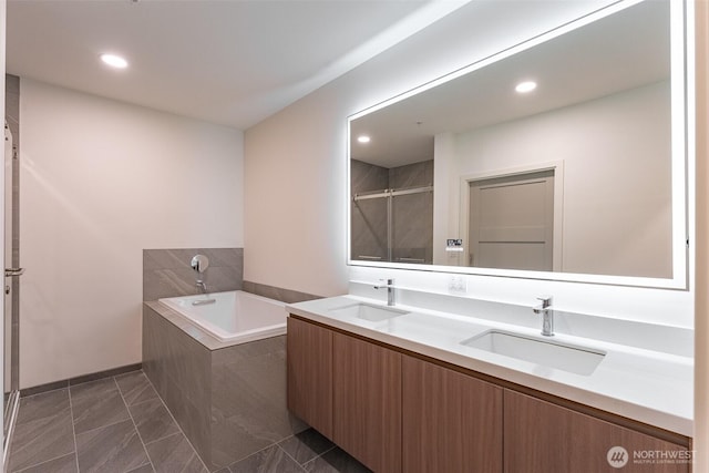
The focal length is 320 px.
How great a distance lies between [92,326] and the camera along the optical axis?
2818 millimetres

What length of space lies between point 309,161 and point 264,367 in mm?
1653

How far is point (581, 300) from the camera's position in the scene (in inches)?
53.8

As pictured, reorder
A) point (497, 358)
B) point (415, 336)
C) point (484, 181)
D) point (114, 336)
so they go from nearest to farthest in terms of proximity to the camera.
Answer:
point (497, 358)
point (415, 336)
point (484, 181)
point (114, 336)

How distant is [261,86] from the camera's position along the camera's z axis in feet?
8.72

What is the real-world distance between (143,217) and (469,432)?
3206 millimetres

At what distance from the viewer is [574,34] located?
1375 mm

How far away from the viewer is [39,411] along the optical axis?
2340mm

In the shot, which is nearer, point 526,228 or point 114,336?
point 526,228

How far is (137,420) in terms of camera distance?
225cm

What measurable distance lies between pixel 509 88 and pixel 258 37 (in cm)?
150

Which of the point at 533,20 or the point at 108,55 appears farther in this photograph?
the point at 108,55

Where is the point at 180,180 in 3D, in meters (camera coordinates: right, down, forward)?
(-1.77, -0.57, 3.29)

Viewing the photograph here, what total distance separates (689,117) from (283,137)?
275 cm

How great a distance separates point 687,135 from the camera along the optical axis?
114 cm

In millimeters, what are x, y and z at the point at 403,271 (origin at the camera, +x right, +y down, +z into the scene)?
(318, 229, 2092)

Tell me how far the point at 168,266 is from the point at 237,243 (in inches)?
28.9

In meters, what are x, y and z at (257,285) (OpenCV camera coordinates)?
(-1.03, 0.52, 3.45)

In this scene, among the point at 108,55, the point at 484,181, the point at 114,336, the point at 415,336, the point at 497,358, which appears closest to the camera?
the point at 497,358

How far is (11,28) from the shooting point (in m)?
1.91

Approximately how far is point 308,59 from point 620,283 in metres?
2.20

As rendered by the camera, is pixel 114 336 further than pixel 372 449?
Yes

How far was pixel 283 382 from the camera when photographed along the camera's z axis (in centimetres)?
208
